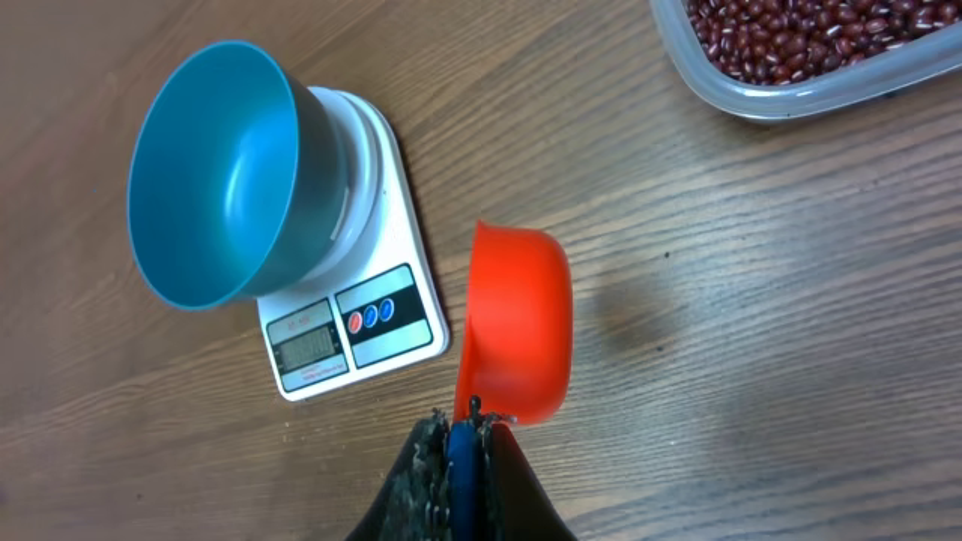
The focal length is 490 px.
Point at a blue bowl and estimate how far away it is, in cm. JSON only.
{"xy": [238, 173], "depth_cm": 37.0}
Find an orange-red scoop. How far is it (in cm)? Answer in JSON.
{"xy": [516, 355], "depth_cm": 12.8}
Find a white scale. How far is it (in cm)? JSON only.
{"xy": [352, 323], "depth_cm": 34.0}
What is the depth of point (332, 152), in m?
0.295
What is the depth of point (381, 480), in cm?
33.9
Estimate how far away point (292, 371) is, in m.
0.364
